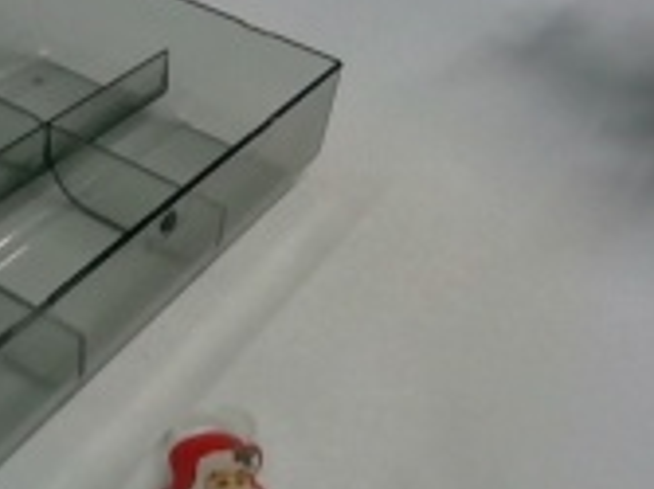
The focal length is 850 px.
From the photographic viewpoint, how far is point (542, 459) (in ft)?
0.720

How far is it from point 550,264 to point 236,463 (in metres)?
0.145

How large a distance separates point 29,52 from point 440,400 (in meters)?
0.197

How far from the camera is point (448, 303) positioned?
0.843ft

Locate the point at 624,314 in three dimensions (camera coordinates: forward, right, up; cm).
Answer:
(26.9, 9.0, -2.2)

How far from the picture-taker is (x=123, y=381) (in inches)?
8.24

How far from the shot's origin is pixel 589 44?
0.412m

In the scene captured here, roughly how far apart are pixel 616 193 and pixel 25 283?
21.1cm

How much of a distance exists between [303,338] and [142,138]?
3.84 inches

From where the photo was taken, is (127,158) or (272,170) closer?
(272,170)

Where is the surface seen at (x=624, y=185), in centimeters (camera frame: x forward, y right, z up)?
(32.6, 10.9, 2.1)

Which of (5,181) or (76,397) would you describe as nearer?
(76,397)

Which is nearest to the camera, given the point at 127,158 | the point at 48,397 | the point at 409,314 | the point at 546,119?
the point at 48,397

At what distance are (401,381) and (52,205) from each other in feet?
0.374

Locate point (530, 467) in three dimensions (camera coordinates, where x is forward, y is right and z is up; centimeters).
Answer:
(21.6, 5.1, -5.6)

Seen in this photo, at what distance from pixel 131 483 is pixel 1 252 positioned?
0.269 ft

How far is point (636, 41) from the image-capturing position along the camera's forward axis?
427mm

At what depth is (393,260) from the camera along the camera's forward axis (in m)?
0.267

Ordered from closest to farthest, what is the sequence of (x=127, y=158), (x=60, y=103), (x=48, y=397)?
(x=48, y=397)
(x=127, y=158)
(x=60, y=103)

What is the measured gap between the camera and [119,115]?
0.904ft

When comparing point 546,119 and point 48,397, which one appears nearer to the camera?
point 48,397

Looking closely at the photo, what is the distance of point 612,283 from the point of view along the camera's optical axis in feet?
0.920

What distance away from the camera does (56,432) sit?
0.636 ft
